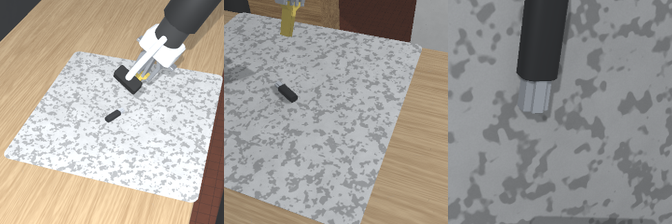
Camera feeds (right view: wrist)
In this photo, of point [662, 192] and the plug near [541, 40], the one closer to the camera is the plug near [541, 40].
In this photo, of point [543, 130] and point [533, 8], the one closer to the camera is point [533, 8].
The camera sees point [480, 191] at a depth of 0.221 m.
From where the picture was taken, point [485, 185] is about 0.221 m away.
As the crow flies, the plug near [541, 40] to point [543, 130] is 0.051 m.
distance from point [611, 44] to point [480, 191] is roughly 0.091 m
Straight-line distance, point [533, 8] to point [567, 193]: 0.104 m.
Point [567, 193] sits 0.246 m from the camera.
